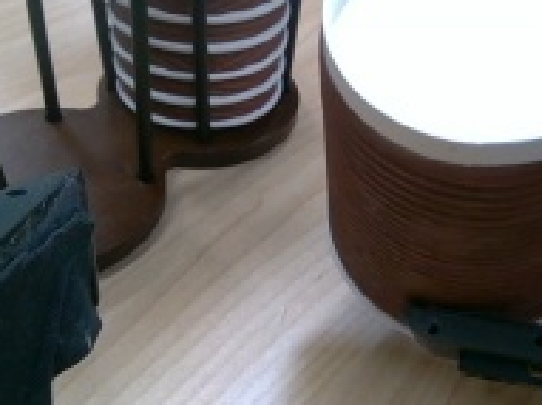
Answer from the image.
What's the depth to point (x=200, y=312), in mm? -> The depth is 243 mm.
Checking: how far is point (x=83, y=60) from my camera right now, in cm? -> That's 37.0 cm.
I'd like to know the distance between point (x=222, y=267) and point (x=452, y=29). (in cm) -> About 16.4 cm, straight-line.
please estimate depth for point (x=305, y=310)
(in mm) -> It's roughly 248 mm from the lens.
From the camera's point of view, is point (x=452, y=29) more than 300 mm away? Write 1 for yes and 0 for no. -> 0
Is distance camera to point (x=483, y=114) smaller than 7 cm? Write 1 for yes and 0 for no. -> 0
